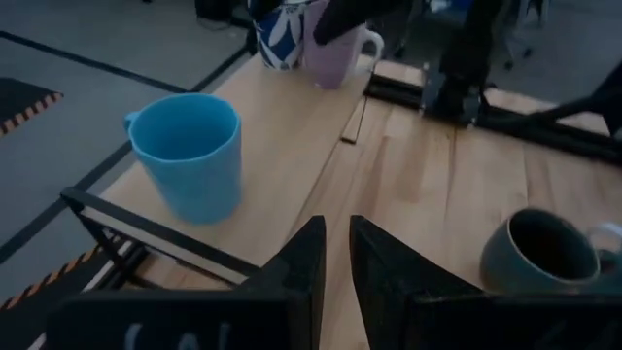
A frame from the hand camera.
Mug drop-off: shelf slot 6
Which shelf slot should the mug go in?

The mug should go in shelf slot 6.

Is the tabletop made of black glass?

No, the tabletop is light-coloured wood.

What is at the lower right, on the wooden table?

A dark mug

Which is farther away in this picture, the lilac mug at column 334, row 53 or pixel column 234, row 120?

The lilac mug at column 334, row 53

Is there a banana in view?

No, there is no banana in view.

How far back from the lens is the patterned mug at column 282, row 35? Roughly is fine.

Roughly 452 mm

